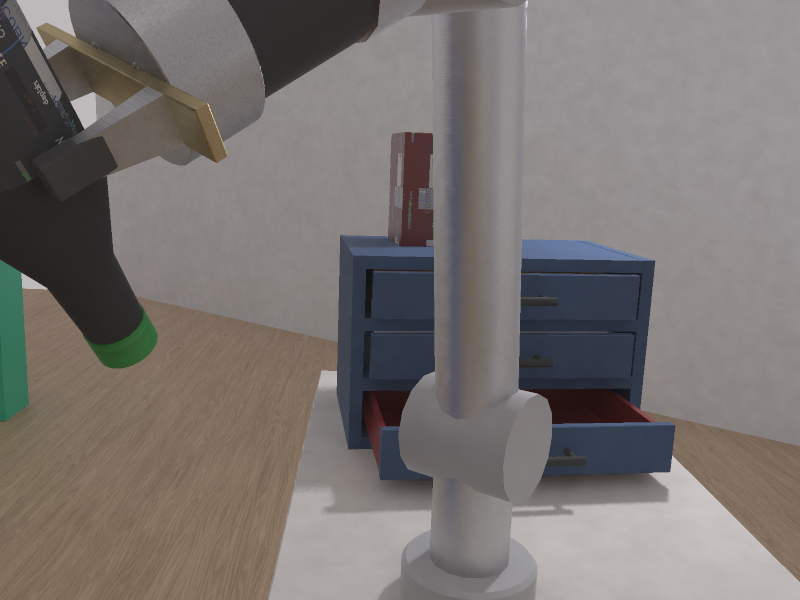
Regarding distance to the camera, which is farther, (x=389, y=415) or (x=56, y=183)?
(x=389, y=415)

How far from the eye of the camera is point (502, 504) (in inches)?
24.85

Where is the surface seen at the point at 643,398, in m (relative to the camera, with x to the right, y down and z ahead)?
(1.090, 0.441, 3.359)

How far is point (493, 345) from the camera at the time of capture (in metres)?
0.591

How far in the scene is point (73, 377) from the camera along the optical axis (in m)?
3.535

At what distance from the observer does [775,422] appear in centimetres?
304.8

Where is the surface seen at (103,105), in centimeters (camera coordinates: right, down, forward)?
(-214.8, -140.9, 543.7)

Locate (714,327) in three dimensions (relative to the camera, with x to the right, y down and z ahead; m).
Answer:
(1.316, 0.115, 3.140)

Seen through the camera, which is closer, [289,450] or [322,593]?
[322,593]

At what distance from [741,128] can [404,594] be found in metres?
2.850

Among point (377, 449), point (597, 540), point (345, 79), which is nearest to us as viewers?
point (597, 540)

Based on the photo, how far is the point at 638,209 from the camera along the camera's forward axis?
3263 millimetres

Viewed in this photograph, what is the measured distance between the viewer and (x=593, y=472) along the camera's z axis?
2.949ft

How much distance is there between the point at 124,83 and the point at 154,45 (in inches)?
1.14

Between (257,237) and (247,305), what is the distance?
454 millimetres

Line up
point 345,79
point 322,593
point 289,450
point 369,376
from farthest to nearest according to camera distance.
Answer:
point 345,79, point 289,450, point 369,376, point 322,593

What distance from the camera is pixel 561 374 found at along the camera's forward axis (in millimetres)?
1006

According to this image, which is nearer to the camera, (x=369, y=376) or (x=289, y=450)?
(x=369, y=376)

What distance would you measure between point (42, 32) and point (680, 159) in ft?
10.276

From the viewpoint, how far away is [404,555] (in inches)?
26.38

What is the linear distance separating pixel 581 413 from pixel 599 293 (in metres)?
0.214

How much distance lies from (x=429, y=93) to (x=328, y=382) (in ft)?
9.199

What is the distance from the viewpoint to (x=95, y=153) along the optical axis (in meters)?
0.273
